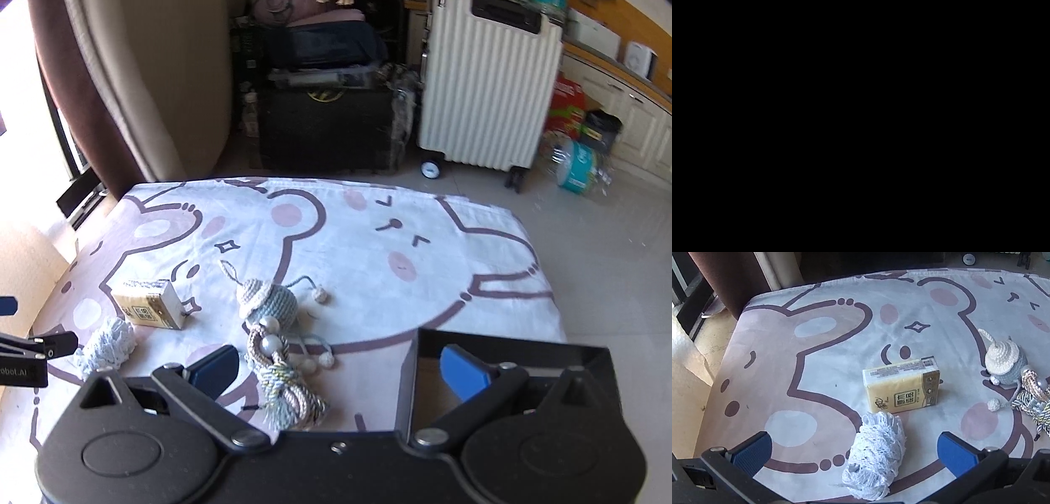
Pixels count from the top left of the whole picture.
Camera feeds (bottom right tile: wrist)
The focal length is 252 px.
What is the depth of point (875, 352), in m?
0.326
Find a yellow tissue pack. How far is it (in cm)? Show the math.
Location: (901, 388)
Edge pixels: (867, 393), (939, 379)
Apparent size = √((939 − 867)² + (393 − 379)²) = 73 px
Real size ≈ 7.2 cm
Depth = focal length × real size / apparent size = 252 × 7.2 / 73 = 24.9 cm
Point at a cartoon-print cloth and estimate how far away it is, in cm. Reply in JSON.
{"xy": [842, 339], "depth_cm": 35.0}
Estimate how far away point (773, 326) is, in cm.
39.0
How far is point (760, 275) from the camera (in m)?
0.420
